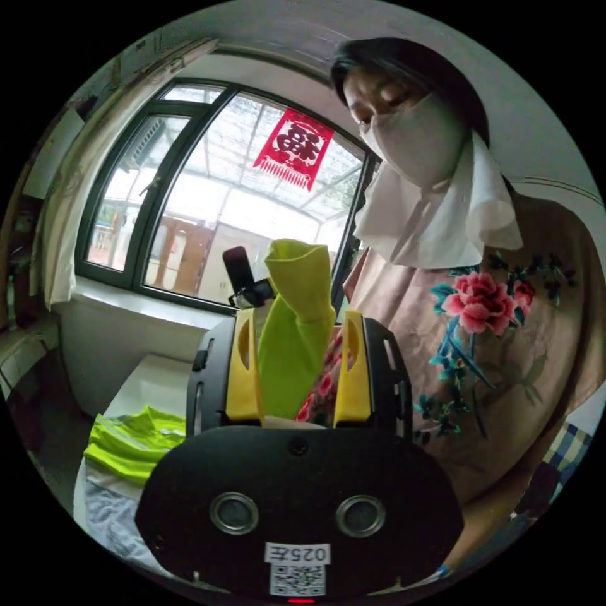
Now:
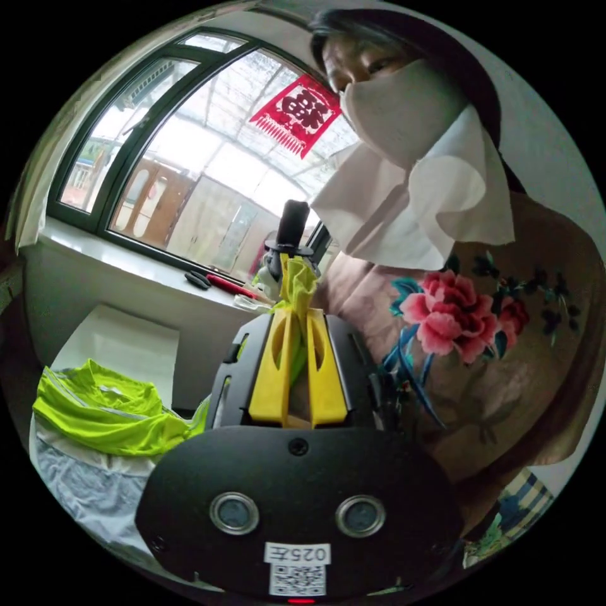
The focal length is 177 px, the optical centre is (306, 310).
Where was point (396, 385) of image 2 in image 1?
[452, 365]
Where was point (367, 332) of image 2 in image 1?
[419, 333]
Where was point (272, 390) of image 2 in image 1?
moved
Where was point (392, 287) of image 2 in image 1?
[431, 294]
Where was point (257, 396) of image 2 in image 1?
moved
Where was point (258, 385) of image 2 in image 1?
moved
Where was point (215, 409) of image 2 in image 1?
on the gripper
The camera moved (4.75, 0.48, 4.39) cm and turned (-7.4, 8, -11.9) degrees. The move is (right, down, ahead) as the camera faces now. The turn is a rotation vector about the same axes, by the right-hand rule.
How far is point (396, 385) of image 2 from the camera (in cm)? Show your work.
In image 1: (452, 365)
Lens distortion: too large to triangulate
Estimated depth ~ 13.6 cm
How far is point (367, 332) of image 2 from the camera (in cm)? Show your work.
In image 1: (419, 333)
Lens distortion: too large to triangulate
Estimated depth ~ 17.9 cm
